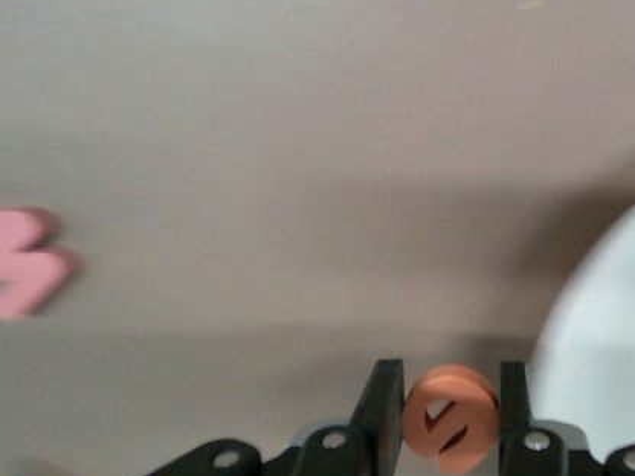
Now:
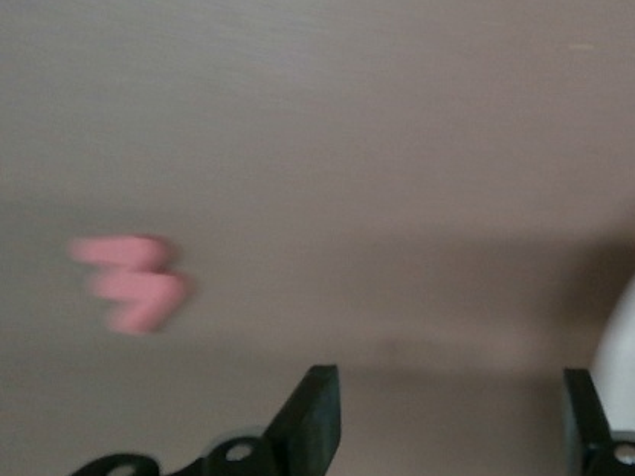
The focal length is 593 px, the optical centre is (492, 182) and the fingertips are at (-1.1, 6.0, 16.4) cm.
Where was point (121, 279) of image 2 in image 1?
out of view
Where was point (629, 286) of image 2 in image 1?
[581, 265]
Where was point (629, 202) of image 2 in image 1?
[585, 176]
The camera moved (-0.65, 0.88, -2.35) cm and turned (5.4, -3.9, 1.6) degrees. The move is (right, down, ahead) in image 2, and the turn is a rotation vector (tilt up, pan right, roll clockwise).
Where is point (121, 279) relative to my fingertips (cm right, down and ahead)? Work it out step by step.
Match in image 1: out of view, so can't triangulate
Depth: about 20.5 cm
Right of the camera: about -13.0 cm
Down from the camera: about 3.4 cm
Offset = (right, down, depth) - fingertips = (-13.0, 3.4, 20.5) - (-1.1, 6.0, 16.4) = (-11.9, -2.6, 4.1) cm
Between the fingers? no
